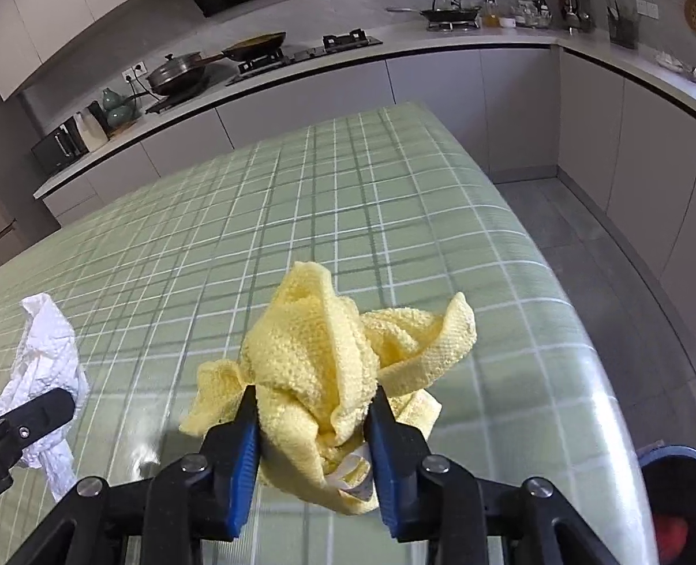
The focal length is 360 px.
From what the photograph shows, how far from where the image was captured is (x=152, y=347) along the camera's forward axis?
233mm

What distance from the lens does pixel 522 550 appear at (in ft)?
0.168

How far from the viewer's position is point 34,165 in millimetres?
1580

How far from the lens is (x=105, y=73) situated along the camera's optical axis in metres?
1.545

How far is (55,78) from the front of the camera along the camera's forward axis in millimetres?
1451

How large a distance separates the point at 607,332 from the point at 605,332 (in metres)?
0.011

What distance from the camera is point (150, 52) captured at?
152.9cm

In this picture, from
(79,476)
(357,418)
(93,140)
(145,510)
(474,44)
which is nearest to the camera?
(145,510)

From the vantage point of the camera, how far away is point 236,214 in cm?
33.9

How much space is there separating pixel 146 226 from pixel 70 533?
414 mm

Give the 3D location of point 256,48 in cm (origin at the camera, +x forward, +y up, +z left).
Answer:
(139.9, 114.6, 40.4)

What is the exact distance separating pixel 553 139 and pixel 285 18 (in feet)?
5.060

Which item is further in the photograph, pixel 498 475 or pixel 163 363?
pixel 163 363

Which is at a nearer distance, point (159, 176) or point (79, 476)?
point (79, 476)

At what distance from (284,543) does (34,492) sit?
21.4 centimetres

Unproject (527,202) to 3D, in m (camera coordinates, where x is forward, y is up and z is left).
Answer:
(1.593, 0.408, -0.911)

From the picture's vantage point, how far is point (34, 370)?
11.8cm

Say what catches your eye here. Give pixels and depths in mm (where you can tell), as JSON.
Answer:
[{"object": "crumpled yellow cloth", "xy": [320, 364], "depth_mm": 99}, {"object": "round bin", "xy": [684, 531]}, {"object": "white towel", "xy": [46, 352], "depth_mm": 126}]
